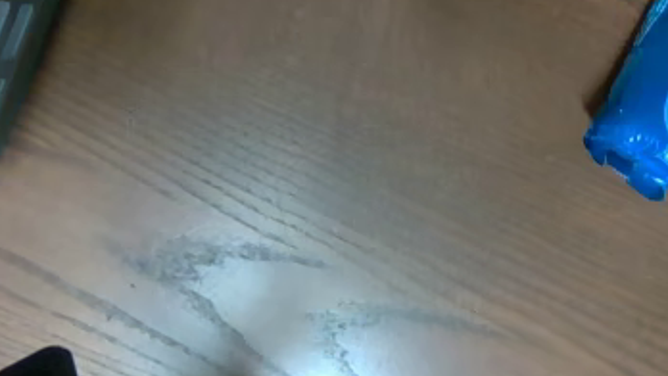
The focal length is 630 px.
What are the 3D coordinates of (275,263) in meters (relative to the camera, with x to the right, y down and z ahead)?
(-0.031, 0.041, 0.345)

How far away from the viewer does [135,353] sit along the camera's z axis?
0.359m

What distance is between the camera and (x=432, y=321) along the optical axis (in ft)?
1.133

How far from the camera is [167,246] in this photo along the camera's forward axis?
347mm

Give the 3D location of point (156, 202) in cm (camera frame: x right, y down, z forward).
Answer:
(-9.5, 0.7, 34.3)

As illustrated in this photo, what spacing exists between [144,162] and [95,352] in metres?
0.113

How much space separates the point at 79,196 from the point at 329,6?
169 millimetres

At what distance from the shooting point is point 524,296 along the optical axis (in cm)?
34.0

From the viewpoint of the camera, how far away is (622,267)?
334 mm

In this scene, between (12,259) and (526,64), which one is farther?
(12,259)

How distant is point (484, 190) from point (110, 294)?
0.699ft

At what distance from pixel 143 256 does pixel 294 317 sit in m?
0.089

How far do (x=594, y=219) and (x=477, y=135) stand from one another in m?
0.079

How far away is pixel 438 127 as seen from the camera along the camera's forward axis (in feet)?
1.071

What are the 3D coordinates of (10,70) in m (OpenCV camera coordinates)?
(-0.152, -0.056, 0.299)

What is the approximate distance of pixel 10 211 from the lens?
1.144ft

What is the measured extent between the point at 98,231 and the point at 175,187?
50 millimetres

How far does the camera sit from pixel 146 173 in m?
0.341

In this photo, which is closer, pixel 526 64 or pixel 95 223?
pixel 526 64

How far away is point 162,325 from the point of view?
355 millimetres
